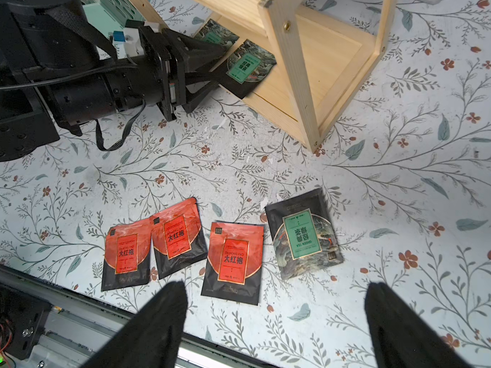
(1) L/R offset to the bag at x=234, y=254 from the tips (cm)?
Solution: left by 6.0
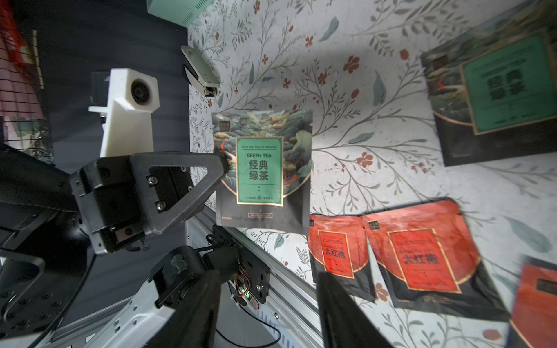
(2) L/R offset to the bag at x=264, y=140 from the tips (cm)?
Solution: left by 0.6
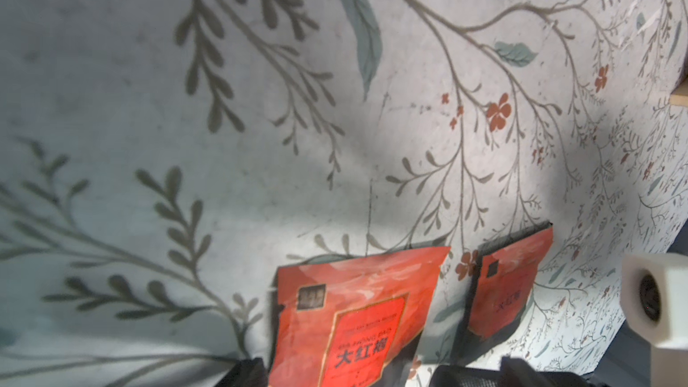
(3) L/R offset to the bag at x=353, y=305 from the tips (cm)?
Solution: left by 0.9
